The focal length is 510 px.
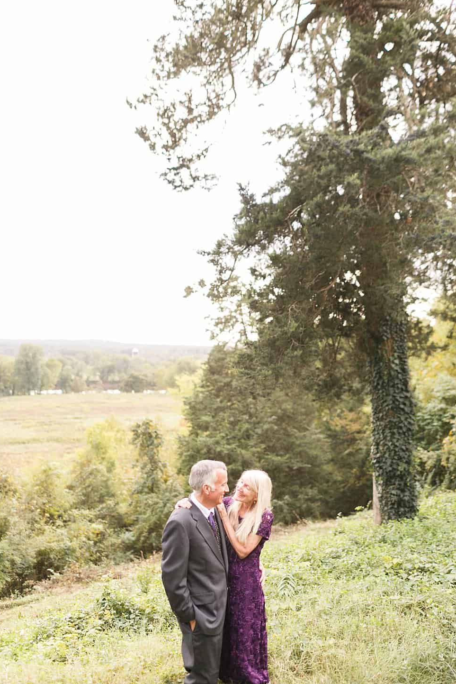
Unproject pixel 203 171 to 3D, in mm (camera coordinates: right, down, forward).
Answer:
(-455, -3143, 9398)

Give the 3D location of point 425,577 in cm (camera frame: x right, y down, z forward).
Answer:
(212, 253, 541)

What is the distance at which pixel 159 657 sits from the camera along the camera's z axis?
3.86 metres

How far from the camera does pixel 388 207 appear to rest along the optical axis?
792 cm

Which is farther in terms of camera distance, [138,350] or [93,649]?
[138,350]

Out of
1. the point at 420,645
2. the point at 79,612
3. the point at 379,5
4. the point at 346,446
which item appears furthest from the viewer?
the point at 346,446

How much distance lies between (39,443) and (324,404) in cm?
1137

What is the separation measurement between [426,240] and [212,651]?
618cm

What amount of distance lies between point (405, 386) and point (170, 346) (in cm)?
1455

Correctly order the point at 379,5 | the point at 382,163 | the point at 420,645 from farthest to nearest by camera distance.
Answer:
the point at 379,5
the point at 382,163
the point at 420,645

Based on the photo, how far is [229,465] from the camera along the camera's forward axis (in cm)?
1532

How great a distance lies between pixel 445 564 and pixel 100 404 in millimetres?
17255

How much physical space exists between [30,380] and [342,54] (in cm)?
1598

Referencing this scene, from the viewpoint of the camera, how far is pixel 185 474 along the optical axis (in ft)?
50.8

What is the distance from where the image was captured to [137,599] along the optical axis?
18.8 feet

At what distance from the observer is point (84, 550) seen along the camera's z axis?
12029mm

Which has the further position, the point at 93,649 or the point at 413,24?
the point at 413,24

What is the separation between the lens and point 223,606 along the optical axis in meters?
3.22

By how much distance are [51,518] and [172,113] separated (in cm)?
1032

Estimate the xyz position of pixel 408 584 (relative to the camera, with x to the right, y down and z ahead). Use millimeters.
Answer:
(1855, 2493, 5170)

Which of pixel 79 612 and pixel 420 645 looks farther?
pixel 79 612

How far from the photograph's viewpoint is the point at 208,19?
8.40 metres

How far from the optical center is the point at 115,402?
70.6ft
